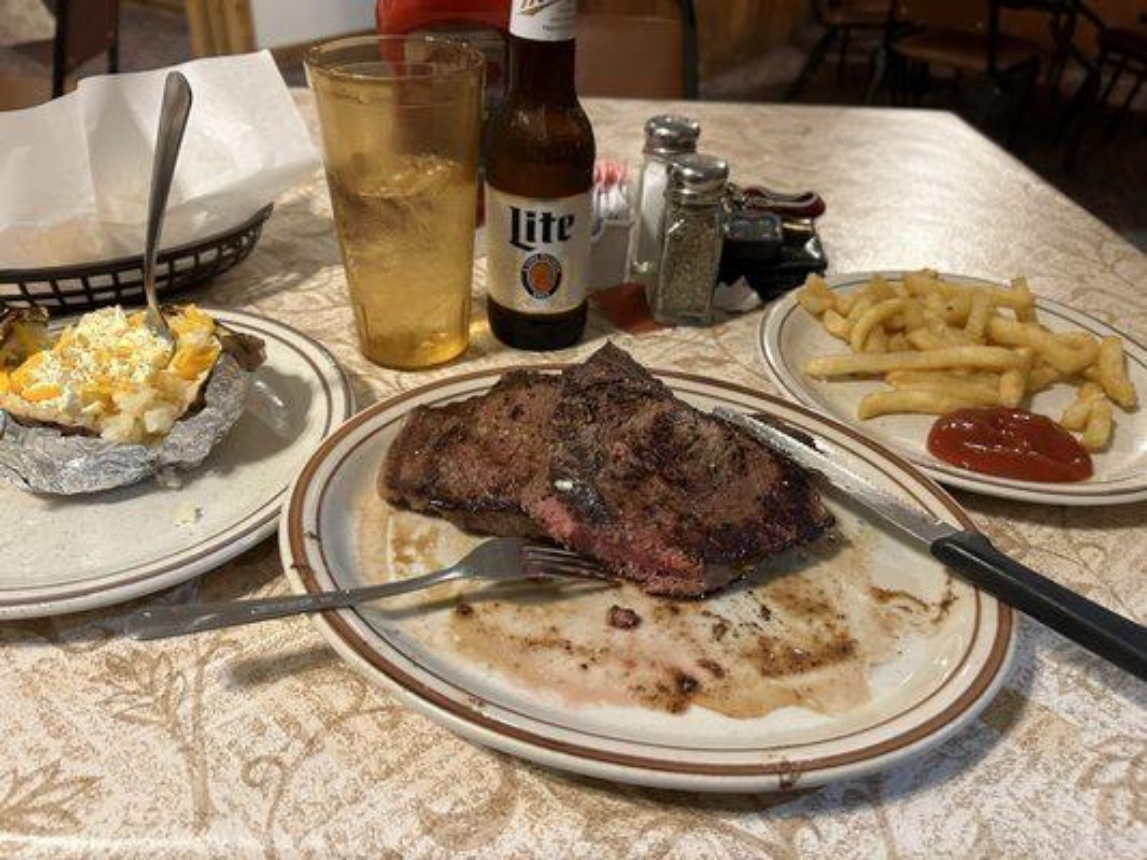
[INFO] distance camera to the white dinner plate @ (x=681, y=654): 48.0 centimetres
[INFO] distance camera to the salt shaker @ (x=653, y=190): 69.8 centimetres
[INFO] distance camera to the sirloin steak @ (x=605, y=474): 51.1 centimetres
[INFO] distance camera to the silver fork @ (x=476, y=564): 49.6 centimetres
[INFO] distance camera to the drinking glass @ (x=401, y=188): 61.7 centimetres
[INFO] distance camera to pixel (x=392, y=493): 53.0 centimetres
